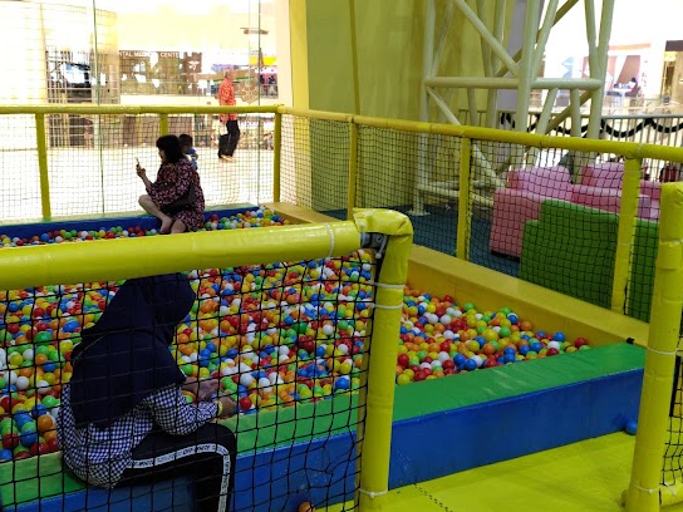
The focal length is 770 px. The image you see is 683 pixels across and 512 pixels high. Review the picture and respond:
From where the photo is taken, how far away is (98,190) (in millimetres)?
7915

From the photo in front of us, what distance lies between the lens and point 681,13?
15.1m

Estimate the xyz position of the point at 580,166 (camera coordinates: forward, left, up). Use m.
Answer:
(7.83, -2.37, 0.89)

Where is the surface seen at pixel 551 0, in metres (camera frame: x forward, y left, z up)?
(7.30, -1.95, 2.38)

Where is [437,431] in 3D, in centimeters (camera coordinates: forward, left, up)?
(286, -35, -65)

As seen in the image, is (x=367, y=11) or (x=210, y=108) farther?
(x=367, y=11)

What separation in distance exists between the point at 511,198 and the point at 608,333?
2886mm

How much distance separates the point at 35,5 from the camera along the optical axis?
7422 millimetres

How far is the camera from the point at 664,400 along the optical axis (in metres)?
2.54

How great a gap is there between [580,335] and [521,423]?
117 centimetres

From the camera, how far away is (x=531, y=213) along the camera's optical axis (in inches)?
253

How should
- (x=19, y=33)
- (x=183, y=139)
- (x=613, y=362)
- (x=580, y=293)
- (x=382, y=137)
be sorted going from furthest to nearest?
1. (x=382, y=137)
2. (x=19, y=33)
3. (x=183, y=139)
4. (x=580, y=293)
5. (x=613, y=362)

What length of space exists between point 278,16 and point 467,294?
484cm

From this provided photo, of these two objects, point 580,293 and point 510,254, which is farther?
point 510,254

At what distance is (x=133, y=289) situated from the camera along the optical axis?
205 centimetres

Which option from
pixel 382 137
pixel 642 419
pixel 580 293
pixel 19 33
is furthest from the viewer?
pixel 382 137

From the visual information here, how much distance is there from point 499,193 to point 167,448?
5113 millimetres

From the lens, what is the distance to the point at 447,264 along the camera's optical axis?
523 cm

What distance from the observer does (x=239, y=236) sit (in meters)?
1.68

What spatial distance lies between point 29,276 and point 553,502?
2.08 meters

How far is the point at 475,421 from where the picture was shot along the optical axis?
2.95 metres

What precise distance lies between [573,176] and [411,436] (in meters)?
5.34

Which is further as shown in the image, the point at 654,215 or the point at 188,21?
the point at 188,21
